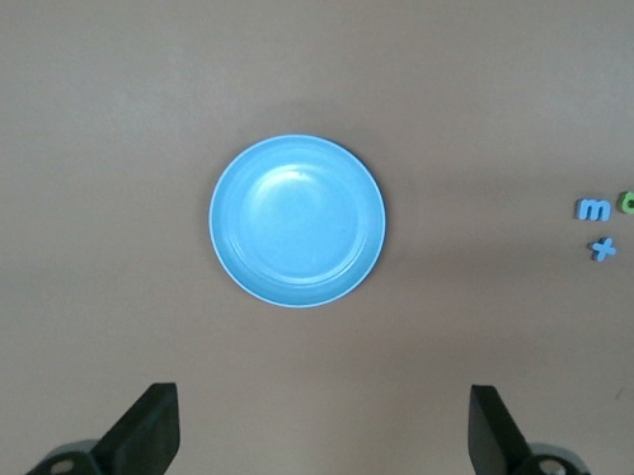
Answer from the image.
[request] what is distance of the surface at (488, 238) to the camera
Reply in plain English.
[reply] Looking through the camera, the surface at (488, 238) is about 58 cm away.
[request] Could you estimate how far the surface at (301, 43) is from the camera? Reply in plain English.
[reply] Measured from the camera, the surface at (301, 43) is 55 cm away.
[request] Need to know if the surface at (362, 120) is further from the camera than the surface at (193, 456).
[reply] No.
[request] The surface at (74, 88) is how far from the camera? Reply in plain English.
[reply] Judging by eye, the surface at (74, 88) is 57 cm from the camera.
